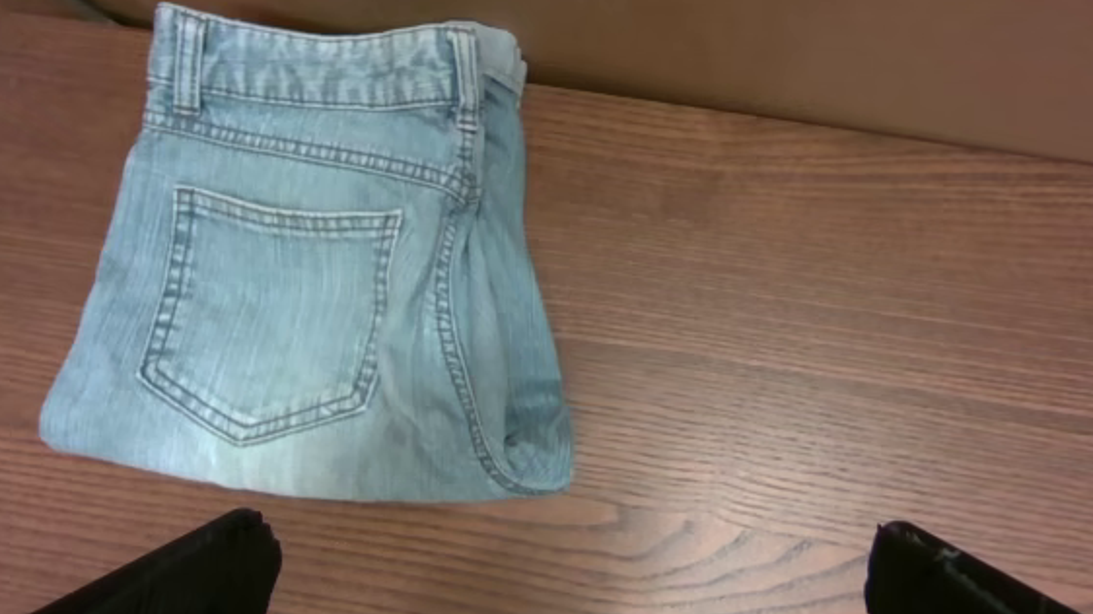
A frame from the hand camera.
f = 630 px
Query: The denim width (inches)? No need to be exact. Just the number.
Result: 9
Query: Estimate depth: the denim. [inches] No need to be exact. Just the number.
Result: 13
